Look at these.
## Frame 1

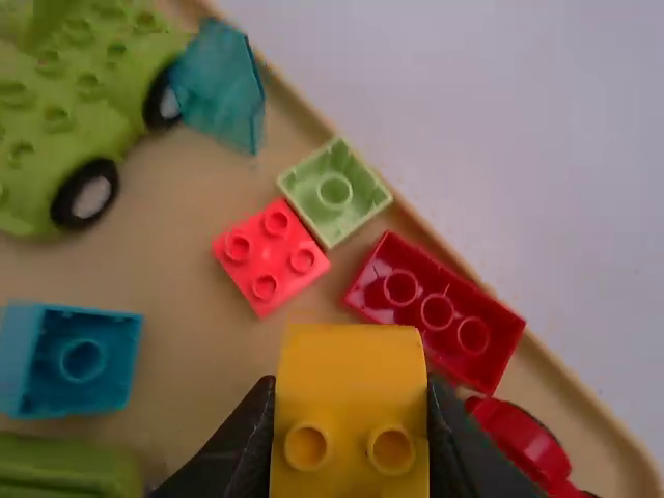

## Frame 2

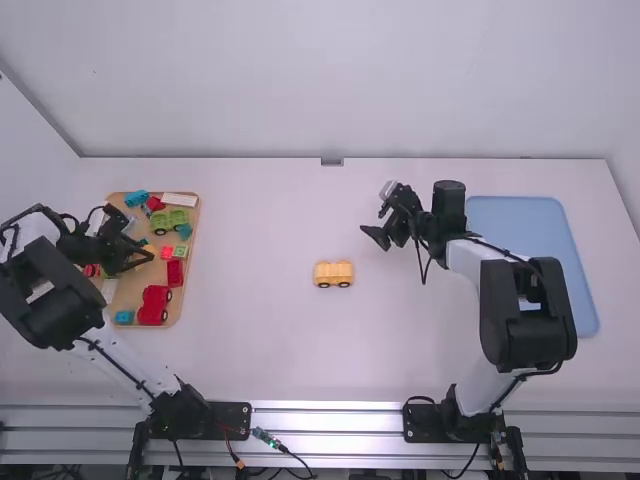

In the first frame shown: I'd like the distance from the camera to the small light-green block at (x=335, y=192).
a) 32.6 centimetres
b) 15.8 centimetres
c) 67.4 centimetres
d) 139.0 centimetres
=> b
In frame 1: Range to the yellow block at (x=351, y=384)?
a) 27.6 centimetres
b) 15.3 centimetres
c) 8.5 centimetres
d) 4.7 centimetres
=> c
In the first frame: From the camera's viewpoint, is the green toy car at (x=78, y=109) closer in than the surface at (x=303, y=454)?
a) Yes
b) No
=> b
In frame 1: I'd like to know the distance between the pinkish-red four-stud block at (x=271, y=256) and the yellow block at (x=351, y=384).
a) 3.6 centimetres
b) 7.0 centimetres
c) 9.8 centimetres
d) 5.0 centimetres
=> b
